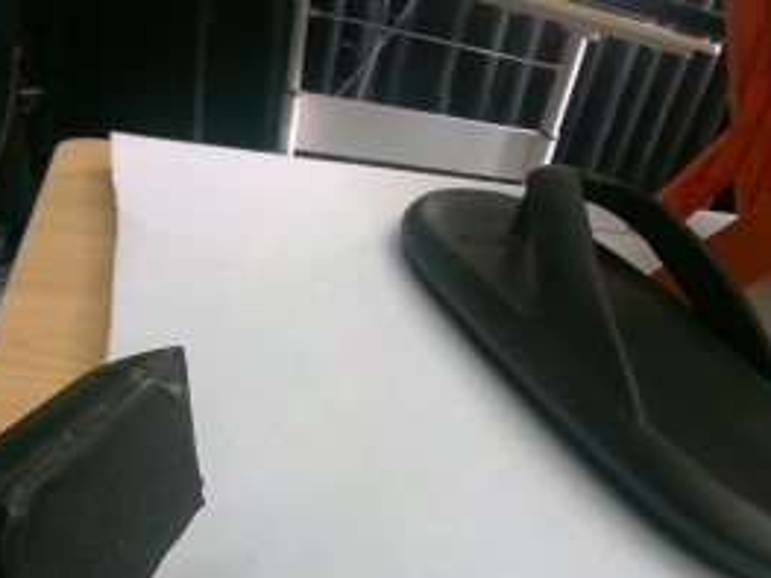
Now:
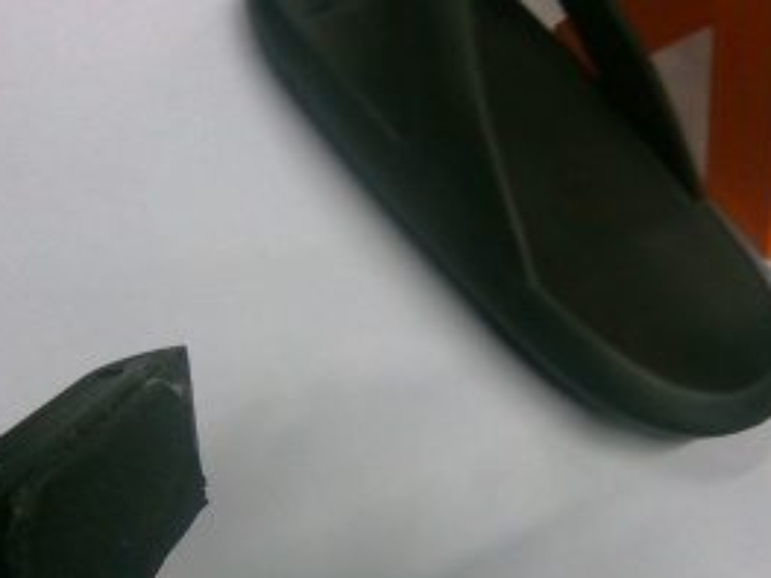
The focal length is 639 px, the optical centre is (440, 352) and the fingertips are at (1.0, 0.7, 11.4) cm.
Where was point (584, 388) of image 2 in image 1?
[682, 514]
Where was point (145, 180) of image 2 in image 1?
[303, 325]
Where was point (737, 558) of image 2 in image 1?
out of view
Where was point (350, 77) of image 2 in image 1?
[488, 273]
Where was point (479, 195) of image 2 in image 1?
[593, 347]
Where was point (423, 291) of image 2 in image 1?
[533, 439]
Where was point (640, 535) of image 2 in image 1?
out of view
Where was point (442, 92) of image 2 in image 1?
[564, 275]
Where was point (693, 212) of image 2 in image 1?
out of view
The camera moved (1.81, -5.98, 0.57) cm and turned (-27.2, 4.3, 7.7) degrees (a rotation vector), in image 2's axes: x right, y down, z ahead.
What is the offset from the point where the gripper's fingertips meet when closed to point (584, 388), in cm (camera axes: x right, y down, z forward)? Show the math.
Match in image 1: (682, 514)
Lens distortion: small
Without the rotation = (682, 514) rotated by (27.2, -4.3, -7.7) degrees = (628, 175)
Parallax in y = 175 - 388 = -213 px
Pixels from centre = 175 - 352 = -177 px
Depth = (focal length * move down - pixels from centre * move ahead) / parallax = (639 * (-5.98) - (-177) * 0.57) / (-213) = (-3821.22 - (-100.89)) / (-213) = -3720.33 / (-213) = 17.5 cm
Right of the camera = (x - centre x) * depth / focal length = (584 - 440) * 17.5 / 639 = 3.9 cm
Down from the camera = (y - centre y) * depth / focal length = (388 - 352) * 17.5 / 639 = 1.0 cm
From the fingertips = (right, down, depth) - fingertips = (3.9, 1.0, 17.5) - (1.0, 0.7, 11.4) = (2.9, 0.3, 6.1) cm
If I closed now, would that point be between the fingertips? no
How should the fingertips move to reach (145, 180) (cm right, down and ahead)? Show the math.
Match in image 1: (303, 325)
Lens distortion: small
Without the rotation = (303, 325) rotated by (27.2, -4.3, -7.7) degrees = (202, 13)
Parallax in y = 13 - 180 = -167 px
Pixels from centre = 13 - 352 = -339 px
Depth = (focal length * move down - pixels from centre * move ahead) / parallax = (639 * (-5.98) - (-339) * 0.57) / (-167) = (-3821.22 - (-193.23)) / (-167) = -3627.99 / (-167) = 21.7 cm
Right of the camera = (x - centre x) * depth / focal length = (145 - 440) * 21.7 / 639 = -10.0 cm
Down from the camera = (y - centre y) * depth / focal length = (180 - 352) * 21.7 / 639 = -5.8 cm
From the fingertips = (right, down, depth) - fingertips = (-10.0, -5.8, 21.7) - (1.0, 0.7, 11.4) = (-11.0, -6.5, 10.3) cm
If I closed now, would that point be between the fingertips? no
